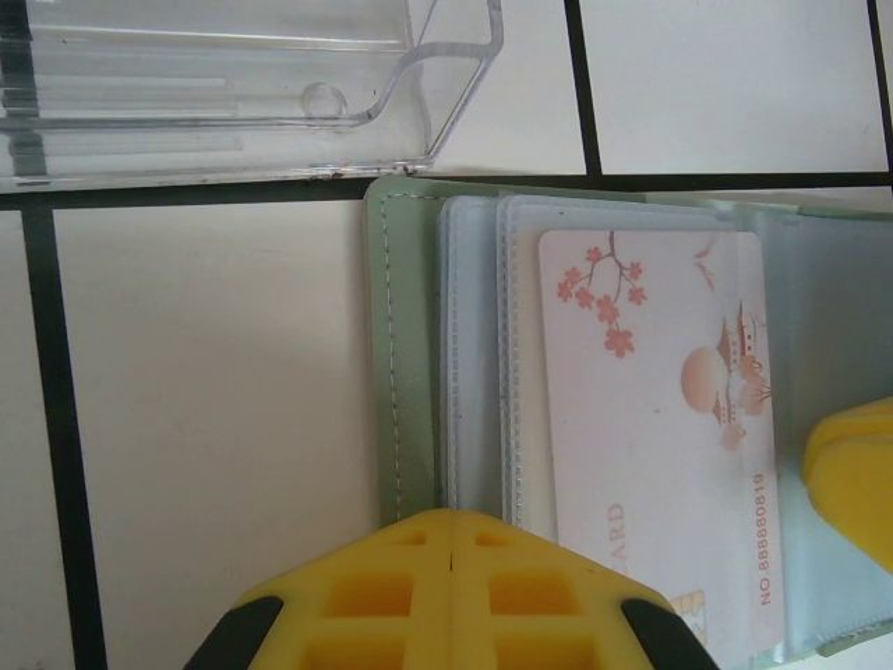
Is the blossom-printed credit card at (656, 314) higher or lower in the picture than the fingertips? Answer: Higher.
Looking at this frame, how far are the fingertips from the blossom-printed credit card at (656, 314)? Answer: 5.5 centimetres.
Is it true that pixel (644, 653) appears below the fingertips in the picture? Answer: Yes.
